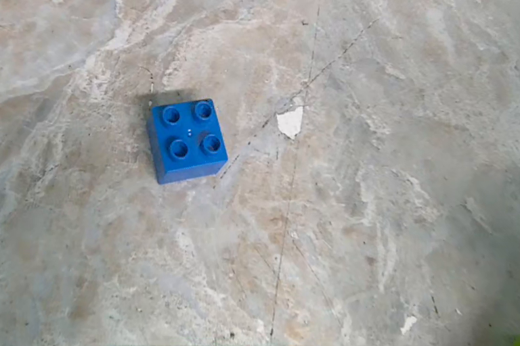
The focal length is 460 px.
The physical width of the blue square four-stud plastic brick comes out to 0.034 metres.
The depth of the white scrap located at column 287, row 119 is 0.261 metres.
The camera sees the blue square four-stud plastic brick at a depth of 0.218 metres.
